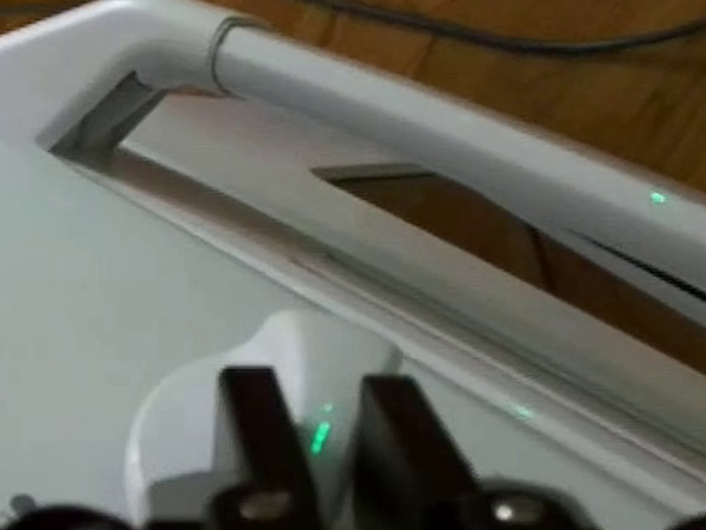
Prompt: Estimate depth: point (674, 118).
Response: The camera is 40.7 inches from point (674, 118).

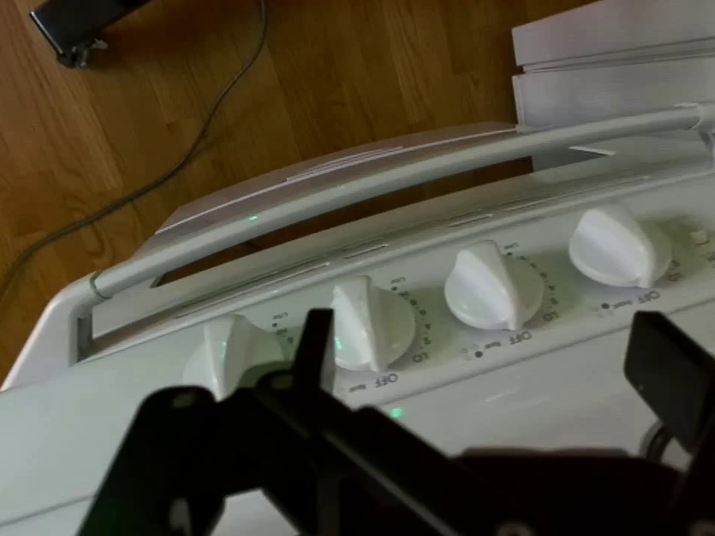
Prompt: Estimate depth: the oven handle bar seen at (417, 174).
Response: The camera is 14.1 inches from the oven handle bar seen at (417, 174).

